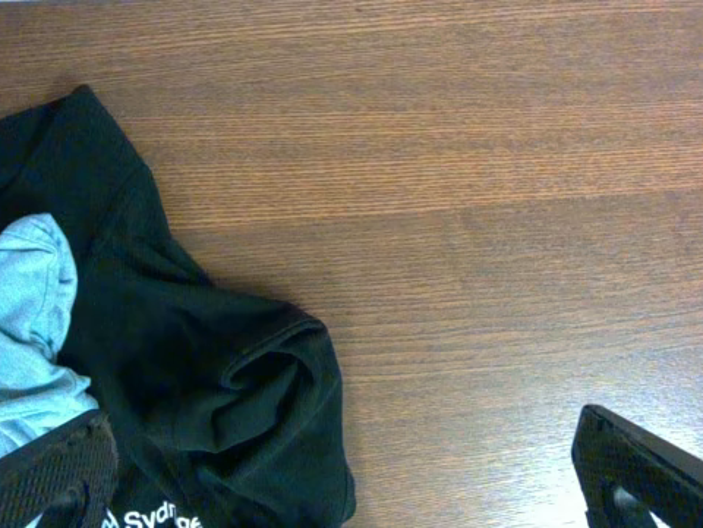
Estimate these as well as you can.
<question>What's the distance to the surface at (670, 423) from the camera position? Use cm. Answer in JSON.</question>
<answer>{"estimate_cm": 31.1}</answer>
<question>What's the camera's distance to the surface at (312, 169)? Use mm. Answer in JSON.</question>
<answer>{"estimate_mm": 299}</answer>
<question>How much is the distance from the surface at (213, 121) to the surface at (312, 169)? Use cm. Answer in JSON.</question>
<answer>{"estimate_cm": 6.9}</answer>
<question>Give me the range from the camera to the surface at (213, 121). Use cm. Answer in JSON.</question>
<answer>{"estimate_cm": 29.6}</answer>
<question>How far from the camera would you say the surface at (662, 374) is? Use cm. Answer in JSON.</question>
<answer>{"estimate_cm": 31.2}</answer>
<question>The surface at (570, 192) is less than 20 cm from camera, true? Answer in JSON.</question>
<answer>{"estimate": false}</answer>
